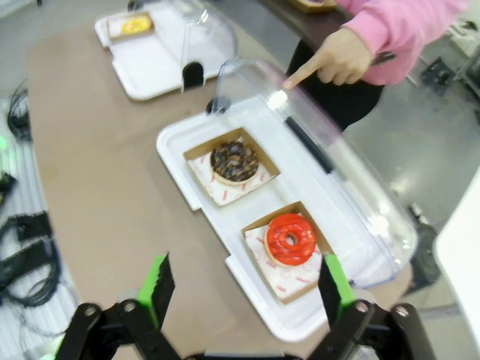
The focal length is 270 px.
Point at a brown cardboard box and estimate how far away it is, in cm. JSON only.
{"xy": [297, 208], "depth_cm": 49.1}
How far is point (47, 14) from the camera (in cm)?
190.1
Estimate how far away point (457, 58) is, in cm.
285.1
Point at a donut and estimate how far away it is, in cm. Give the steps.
Pixel: (292, 225)
Edges: (290, 214), (290, 265)
Size in pixels = 265 - 214 = 51 px
Real size: about 9.0 cm
Distance from the camera = focal length * real size / size in pixels = 270 * 9.0 / 51 = 47.6 cm
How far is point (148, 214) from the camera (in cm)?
46.6
